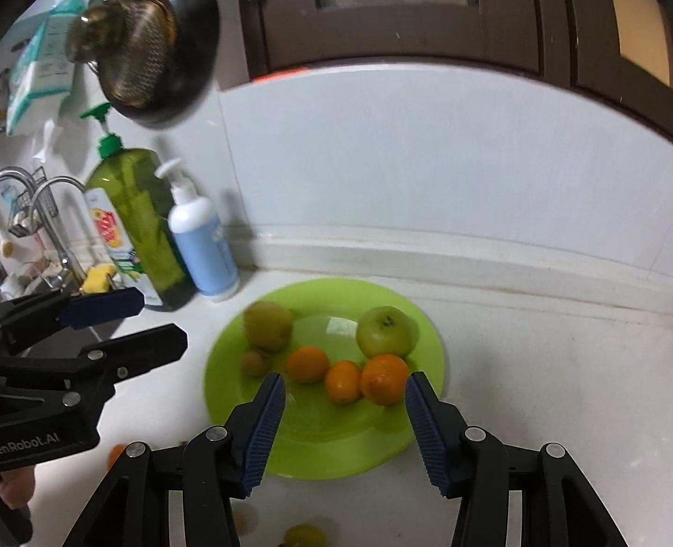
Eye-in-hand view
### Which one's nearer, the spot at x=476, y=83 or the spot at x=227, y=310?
the spot at x=476, y=83

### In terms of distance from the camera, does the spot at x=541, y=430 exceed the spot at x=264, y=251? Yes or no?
no

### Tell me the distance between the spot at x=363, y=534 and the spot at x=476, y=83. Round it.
38 cm

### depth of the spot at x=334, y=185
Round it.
32 cm

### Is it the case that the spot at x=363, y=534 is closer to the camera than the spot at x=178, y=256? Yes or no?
yes

